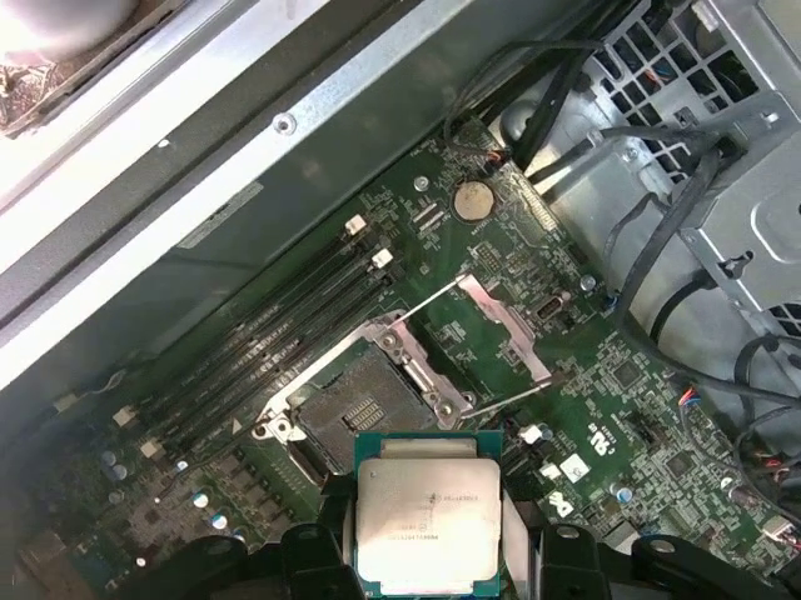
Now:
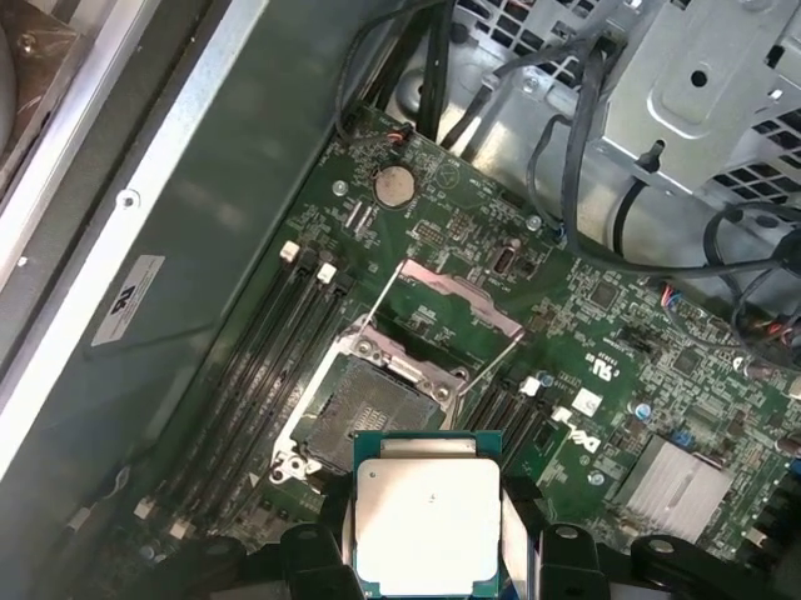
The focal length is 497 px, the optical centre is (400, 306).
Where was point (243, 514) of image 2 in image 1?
[214, 456]
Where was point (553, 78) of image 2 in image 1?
[654, 156]
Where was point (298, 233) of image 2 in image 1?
[366, 210]
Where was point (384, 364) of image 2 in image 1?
[401, 363]
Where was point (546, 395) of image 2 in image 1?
[542, 448]
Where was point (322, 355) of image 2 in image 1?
[345, 333]
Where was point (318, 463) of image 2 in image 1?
[303, 433]
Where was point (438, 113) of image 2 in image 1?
[536, 148]
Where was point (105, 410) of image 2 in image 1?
[140, 310]
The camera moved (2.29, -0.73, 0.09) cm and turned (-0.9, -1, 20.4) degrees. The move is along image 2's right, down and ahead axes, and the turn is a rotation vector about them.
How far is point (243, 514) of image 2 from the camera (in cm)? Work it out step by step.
Same point in image 1: (214, 456)
Lens distortion: small
Without the rotation = (214, 456) rotated by (0.9, 1, -20.4) degrees = (286, 500)
Disparity in x = 286 - 243 = 43 px
Pixels from centre = 286 - 400 = -114 px
Depth = (focal length * move right - pixels from centre * move ahead) / disparity = (497 * 2.29 - (-114) * 0.09) / 43 = (1138.13 - (-10.26)) / 43 = 1148.39 / 43 = 26.7 cm
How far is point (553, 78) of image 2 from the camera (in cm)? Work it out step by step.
Same point in image 1: (654, 156)
Lens distortion: small
Without the rotation = (654, 156) rotated by (0.9, 1, -20.4) degrees = (596, 64)
Disparity in x = 596 - 553 = 43 px
Pixels from centre = 596 - 400 = 196 px
Depth = (focal length * move right - pixels from centre * move ahead) / disparity = (497 * 2.29 - 196 * 0.09) / 43 = (1138.13 - 17.64) / 43 = 1120.49 / 43 = 26.1 cm
